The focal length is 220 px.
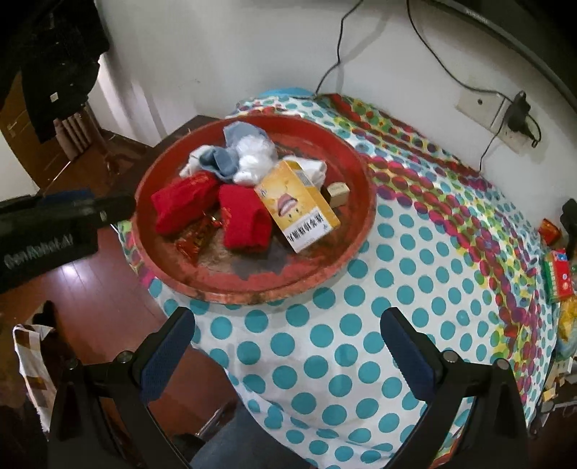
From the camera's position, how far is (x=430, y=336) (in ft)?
0.671

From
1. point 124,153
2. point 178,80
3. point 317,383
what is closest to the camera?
point 317,383

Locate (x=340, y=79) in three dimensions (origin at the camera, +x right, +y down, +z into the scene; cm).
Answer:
(11.5, -36.4, 38.0)

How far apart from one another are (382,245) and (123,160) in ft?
5.110

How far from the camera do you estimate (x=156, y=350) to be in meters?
0.066

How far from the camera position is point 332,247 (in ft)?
0.857

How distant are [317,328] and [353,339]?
0.040m

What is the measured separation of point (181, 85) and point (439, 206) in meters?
0.909

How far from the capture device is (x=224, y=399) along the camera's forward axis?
2.144 ft

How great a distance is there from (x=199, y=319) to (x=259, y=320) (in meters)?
0.066

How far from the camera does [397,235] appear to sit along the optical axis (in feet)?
0.893

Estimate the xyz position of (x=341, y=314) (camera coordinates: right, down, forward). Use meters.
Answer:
(0.057, 0.074, 0.224)

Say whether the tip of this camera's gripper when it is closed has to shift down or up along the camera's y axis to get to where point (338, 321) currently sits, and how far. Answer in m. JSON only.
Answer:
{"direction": "down", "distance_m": 0.044}

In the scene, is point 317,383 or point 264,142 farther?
point 264,142

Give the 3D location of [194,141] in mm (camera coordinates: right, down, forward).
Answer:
(-163, -181, 333)

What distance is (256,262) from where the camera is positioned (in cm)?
25.2

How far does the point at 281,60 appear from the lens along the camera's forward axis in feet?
1.313

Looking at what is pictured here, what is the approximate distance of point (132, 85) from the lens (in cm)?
73.7

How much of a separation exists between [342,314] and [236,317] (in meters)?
0.113

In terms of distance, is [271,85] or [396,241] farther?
[271,85]

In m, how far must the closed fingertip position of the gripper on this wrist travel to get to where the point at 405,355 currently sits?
0.073

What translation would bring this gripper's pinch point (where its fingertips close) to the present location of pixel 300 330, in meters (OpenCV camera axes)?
(0.012, 0.051, 0.087)

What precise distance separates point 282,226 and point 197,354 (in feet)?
2.465

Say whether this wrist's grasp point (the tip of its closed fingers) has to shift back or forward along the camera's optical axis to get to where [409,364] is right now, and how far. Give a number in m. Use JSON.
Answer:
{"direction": "back", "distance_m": 0.057}

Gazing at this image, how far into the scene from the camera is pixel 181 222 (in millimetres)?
250

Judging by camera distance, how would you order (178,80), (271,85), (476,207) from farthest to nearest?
(178,80)
(271,85)
(476,207)

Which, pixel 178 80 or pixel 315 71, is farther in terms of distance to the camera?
pixel 178 80
